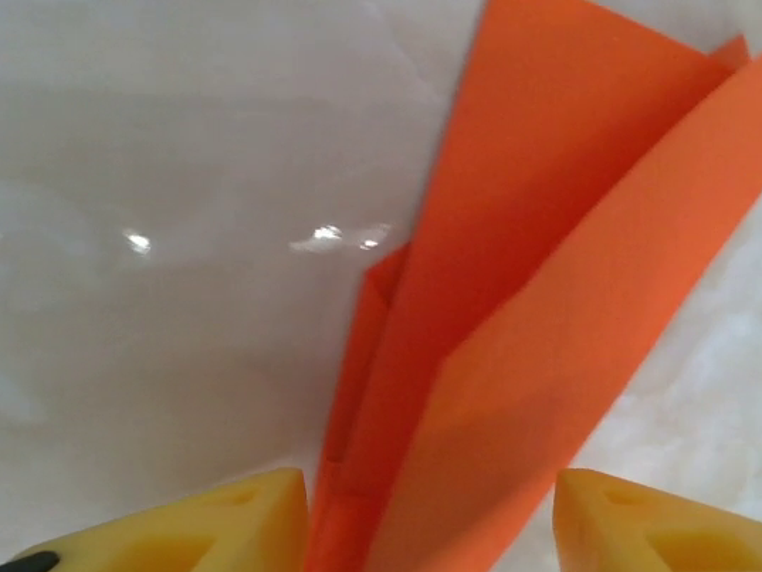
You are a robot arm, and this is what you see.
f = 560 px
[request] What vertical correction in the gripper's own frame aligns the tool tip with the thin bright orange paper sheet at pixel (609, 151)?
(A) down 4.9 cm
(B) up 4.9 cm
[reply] B
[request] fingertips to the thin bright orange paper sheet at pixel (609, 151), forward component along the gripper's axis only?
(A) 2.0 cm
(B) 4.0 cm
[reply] B
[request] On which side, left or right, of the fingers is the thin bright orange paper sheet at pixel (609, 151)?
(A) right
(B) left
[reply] A
